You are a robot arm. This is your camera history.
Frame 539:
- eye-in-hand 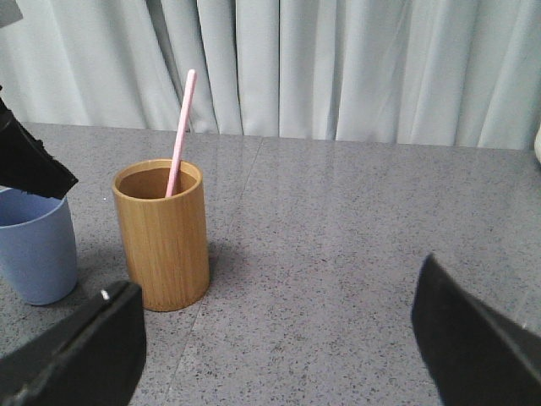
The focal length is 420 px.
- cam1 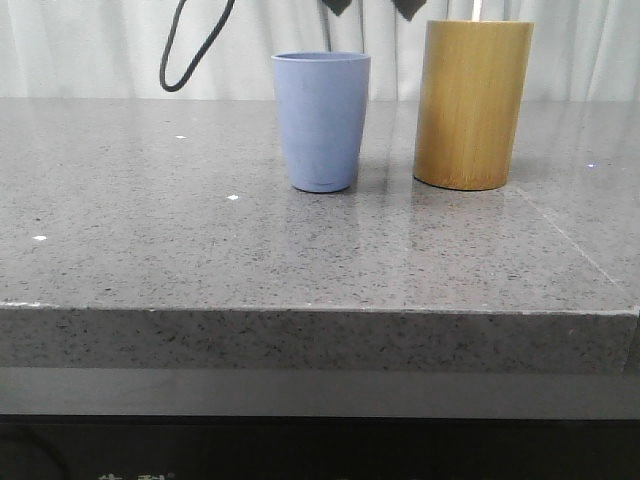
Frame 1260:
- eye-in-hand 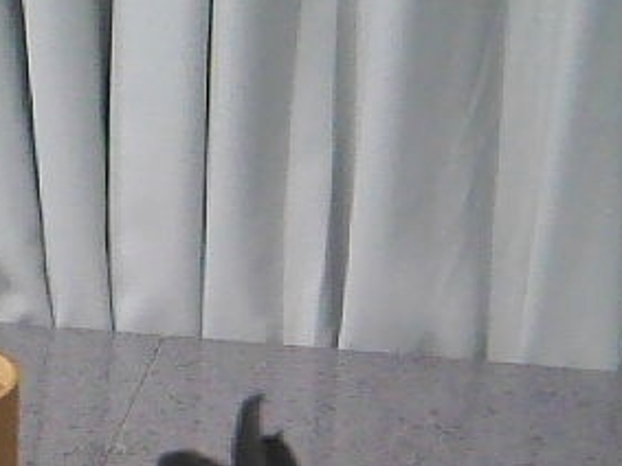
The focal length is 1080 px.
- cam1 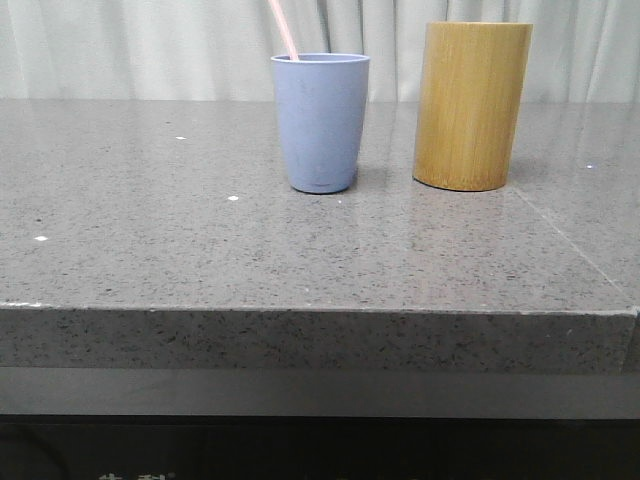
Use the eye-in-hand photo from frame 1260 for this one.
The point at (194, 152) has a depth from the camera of 81.5cm.
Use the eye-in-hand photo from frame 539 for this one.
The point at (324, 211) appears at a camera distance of 57.6cm.
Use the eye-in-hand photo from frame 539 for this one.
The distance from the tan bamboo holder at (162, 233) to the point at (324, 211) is 27.0cm.
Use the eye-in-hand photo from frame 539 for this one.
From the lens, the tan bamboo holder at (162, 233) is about 36.8cm away.
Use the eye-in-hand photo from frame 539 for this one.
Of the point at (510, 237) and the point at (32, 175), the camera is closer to the point at (32, 175).
